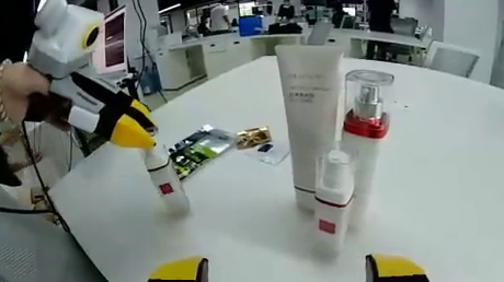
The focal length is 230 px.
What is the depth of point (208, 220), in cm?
27.8
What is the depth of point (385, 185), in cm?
30.6
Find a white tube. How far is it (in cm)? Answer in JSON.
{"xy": [310, 80], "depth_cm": 19.5}
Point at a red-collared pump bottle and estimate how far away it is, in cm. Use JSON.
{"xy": [369, 89], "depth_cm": 17.2}
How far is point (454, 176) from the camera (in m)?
0.303
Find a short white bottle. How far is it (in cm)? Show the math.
Location: (332, 187)
Endpoints: (314, 199), (350, 201)
Size in pixels = sqrt((350 - 314)**2 + (201 - 199)**2) = 36 px
True size ~ 2.9 cm
Distance from the camera = focal length * true size / size in pixels = 230 * 2.9 / 36 = 18.5 cm
